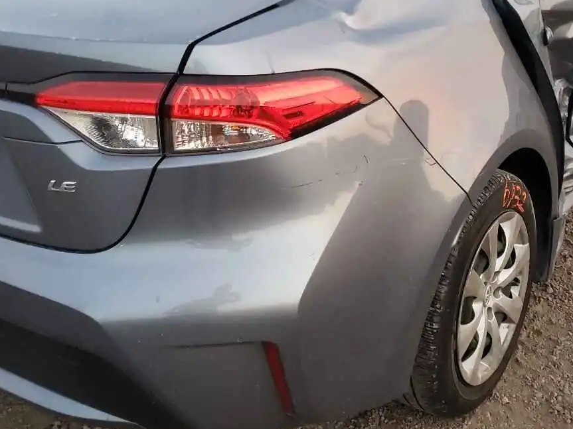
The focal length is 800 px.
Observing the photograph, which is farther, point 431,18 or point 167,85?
point 431,18

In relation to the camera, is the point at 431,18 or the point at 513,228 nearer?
the point at 431,18

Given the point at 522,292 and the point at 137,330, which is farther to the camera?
the point at 522,292

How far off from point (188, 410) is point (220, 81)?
2.27 ft

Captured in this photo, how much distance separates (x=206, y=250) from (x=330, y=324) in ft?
1.05

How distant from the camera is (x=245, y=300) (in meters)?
1.60

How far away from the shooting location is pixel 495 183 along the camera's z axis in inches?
84.3

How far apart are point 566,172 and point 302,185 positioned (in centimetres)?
146

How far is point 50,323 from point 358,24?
91 cm

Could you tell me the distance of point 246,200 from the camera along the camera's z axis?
1.59 metres

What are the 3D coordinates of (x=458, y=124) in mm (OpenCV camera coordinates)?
(419, -218, 1938)

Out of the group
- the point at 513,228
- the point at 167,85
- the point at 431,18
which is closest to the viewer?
the point at 167,85

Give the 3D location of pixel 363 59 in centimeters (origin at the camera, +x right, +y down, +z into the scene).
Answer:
(17, -33, 171)

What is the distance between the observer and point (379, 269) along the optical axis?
5.84 feet

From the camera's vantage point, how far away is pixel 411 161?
1800 mm

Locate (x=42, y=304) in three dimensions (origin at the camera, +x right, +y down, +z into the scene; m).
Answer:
(-0.50, 0.18, 1.67)

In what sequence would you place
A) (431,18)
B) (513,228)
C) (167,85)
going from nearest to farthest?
(167,85) < (431,18) < (513,228)

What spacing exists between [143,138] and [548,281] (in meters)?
1.81

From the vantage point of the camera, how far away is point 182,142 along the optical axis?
1.57 metres

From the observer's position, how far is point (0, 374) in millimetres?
1880

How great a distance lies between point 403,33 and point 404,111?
196 mm

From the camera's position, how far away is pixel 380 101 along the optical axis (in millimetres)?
1730

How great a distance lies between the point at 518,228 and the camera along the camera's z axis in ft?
7.79
